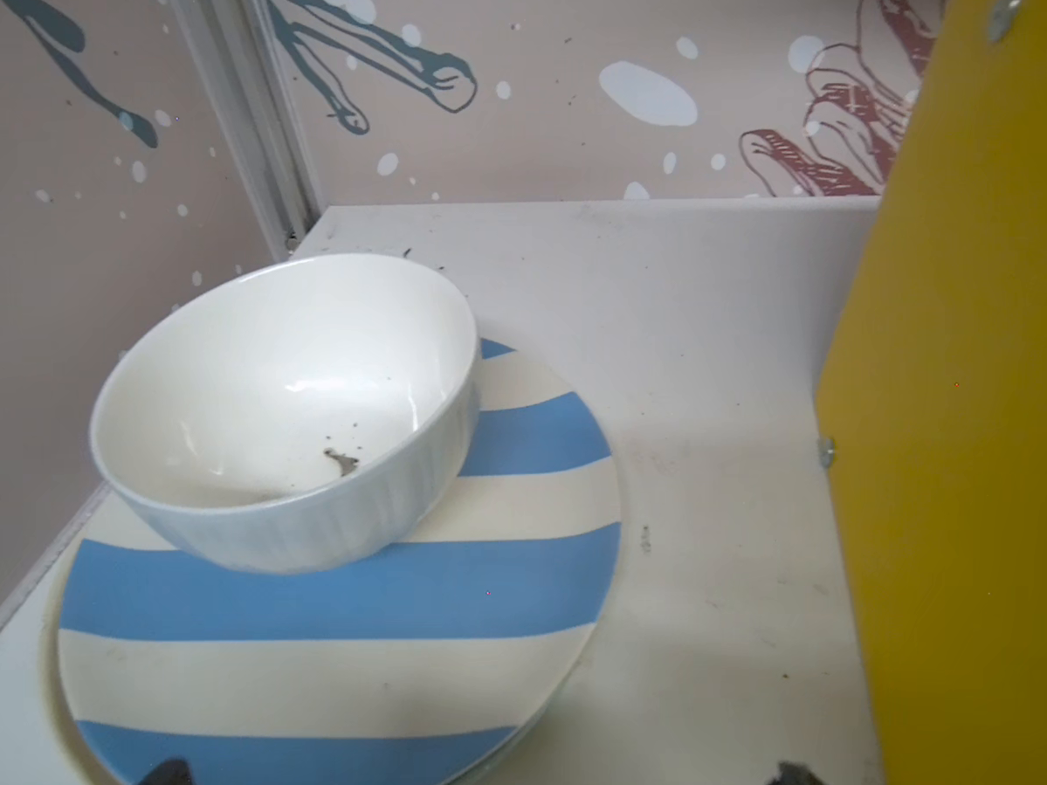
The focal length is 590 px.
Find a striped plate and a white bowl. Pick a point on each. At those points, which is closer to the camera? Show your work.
Striped plate: pixel (337, 687), depth ≈ 18.2 cm
White bowl: pixel (308, 374), depth ≈ 23.5 cm
Comparison: 18.2 < 23.5
Answer: striped plate
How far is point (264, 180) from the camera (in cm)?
44.7
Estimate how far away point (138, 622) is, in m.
0.203
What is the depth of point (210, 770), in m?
0.169
